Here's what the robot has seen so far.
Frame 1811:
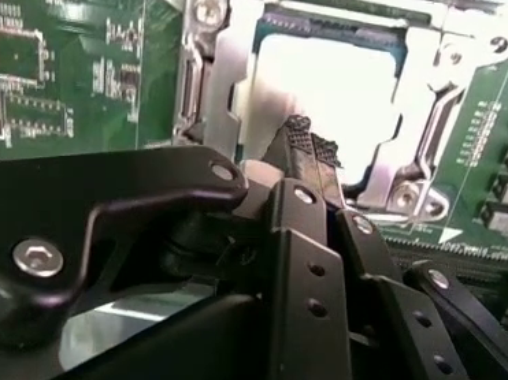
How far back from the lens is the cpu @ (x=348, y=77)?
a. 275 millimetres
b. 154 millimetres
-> b
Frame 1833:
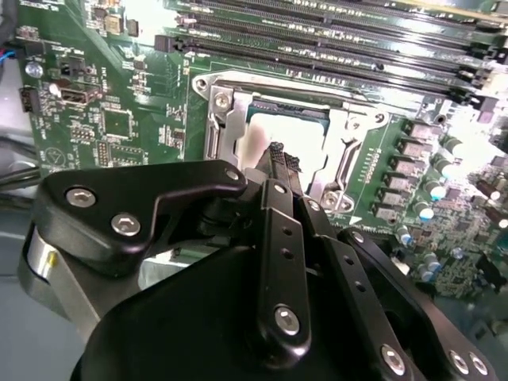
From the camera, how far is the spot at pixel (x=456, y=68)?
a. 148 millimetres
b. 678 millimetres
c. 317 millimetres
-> a
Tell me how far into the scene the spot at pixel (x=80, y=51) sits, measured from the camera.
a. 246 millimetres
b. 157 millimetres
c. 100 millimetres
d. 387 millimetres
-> b
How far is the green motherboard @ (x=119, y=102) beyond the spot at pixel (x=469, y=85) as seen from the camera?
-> 23 millimetres
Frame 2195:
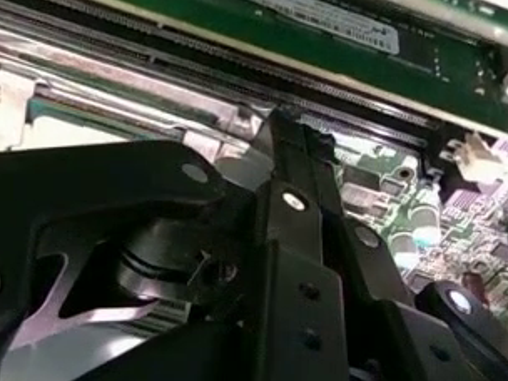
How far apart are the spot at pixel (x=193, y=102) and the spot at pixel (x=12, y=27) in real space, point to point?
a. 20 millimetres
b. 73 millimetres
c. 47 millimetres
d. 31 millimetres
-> c
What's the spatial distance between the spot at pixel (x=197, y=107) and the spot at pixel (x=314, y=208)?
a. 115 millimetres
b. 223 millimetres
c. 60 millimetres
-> c
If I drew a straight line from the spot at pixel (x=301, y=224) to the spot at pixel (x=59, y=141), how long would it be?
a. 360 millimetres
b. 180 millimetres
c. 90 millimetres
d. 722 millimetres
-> c
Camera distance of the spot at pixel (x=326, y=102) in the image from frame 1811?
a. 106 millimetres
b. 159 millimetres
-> b
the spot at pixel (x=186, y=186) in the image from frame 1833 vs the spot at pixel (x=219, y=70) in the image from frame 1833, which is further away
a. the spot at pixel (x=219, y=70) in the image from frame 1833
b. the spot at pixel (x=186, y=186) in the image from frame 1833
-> a
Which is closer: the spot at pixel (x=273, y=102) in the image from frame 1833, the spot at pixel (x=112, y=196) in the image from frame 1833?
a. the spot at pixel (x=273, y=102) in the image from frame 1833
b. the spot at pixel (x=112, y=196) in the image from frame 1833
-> b
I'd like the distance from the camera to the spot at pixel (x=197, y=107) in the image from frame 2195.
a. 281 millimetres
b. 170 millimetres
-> b
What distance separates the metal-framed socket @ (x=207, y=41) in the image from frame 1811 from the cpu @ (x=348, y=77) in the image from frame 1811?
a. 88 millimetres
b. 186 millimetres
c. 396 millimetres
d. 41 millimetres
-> d
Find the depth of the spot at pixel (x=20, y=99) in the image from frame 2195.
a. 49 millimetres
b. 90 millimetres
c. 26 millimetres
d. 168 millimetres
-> d
